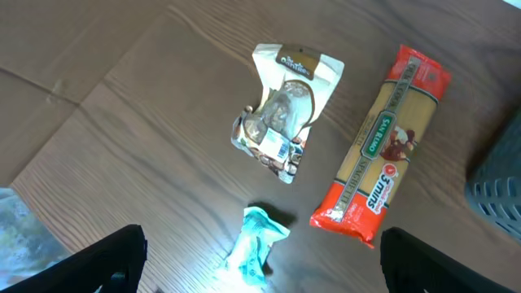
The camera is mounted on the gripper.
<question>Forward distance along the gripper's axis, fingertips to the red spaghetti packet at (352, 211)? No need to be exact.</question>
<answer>0.23 m</answer>
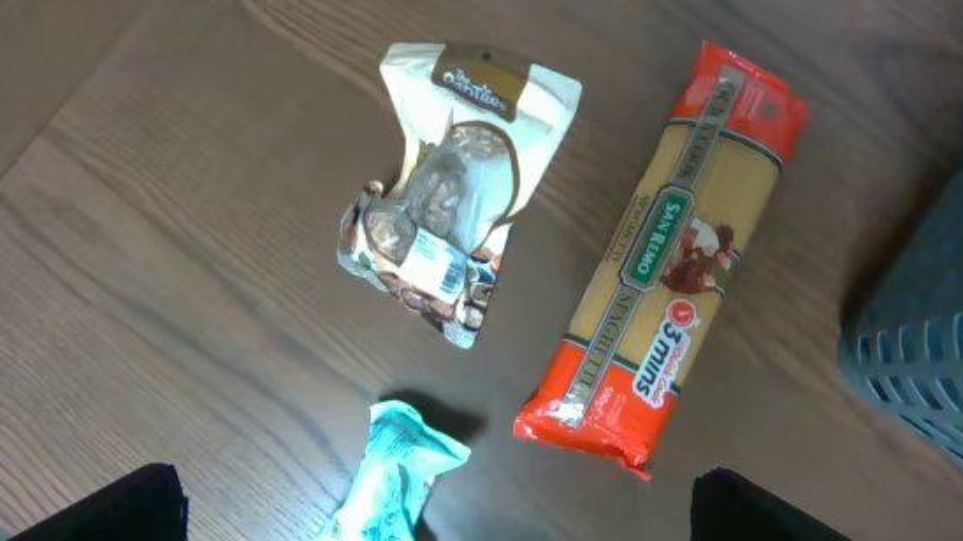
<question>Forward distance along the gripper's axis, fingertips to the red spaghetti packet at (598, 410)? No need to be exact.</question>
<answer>0.24 m</answer>
